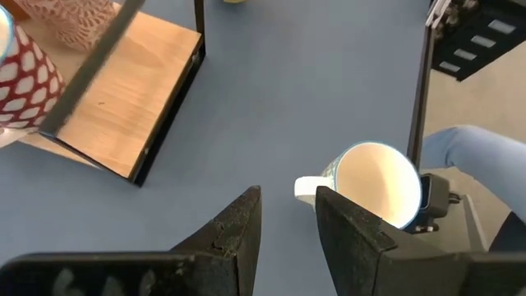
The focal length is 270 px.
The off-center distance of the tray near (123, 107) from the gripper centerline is 16.7 centimetres to the left.
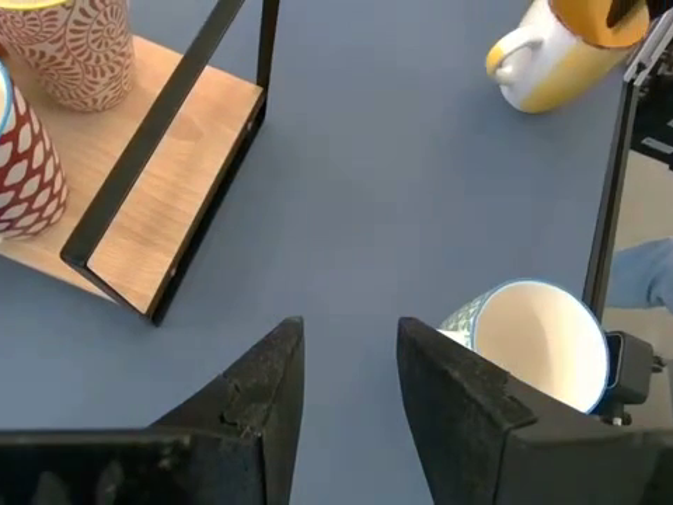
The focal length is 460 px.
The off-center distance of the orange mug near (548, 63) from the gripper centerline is 18.8 centimetres to the right.
